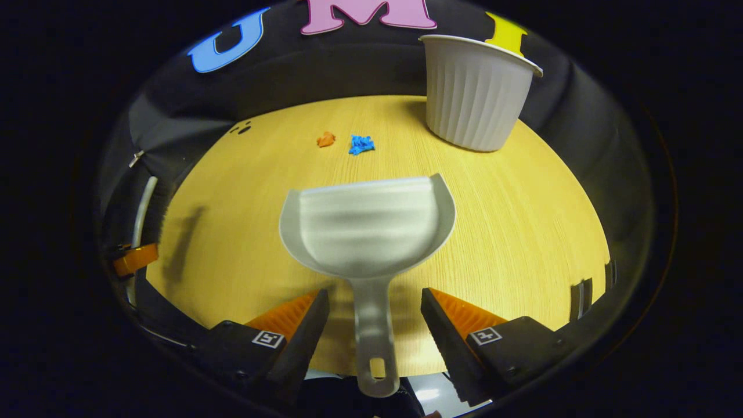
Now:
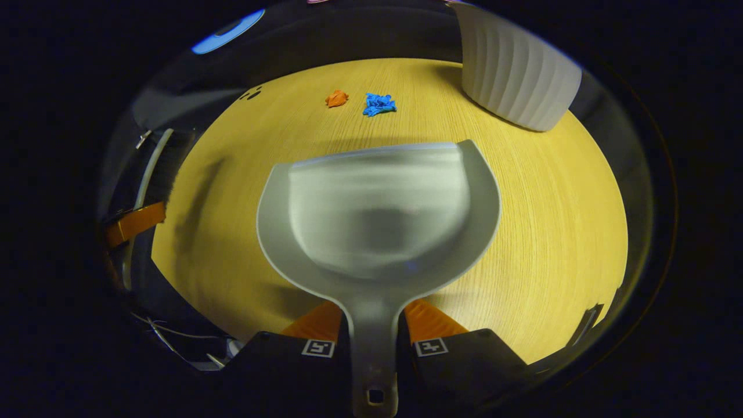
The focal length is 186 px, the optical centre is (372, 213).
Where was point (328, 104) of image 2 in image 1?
[319, 144]
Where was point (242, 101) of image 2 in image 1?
[233, 135]
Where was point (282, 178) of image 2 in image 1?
[295, 202]
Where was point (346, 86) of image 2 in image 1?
[332, 126]
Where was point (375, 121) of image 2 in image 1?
[359, 159]
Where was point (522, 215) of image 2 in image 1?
[478, 217]
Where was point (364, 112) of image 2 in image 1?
[350, 152]
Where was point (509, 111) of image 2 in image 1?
[463, 138]
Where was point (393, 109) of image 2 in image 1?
[373, 148]
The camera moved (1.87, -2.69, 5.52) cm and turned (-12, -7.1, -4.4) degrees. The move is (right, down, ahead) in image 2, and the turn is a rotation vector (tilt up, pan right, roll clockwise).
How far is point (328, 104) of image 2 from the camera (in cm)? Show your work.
Match in image 1: (319, 144)
Lens distortion: too large to triangulate
Depth ~ 23.0 cm
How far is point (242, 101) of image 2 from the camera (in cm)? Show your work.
Match in image 1: (233, 135)
Lens distortion: too large to triangulate
Depth ~ 36.0 cm
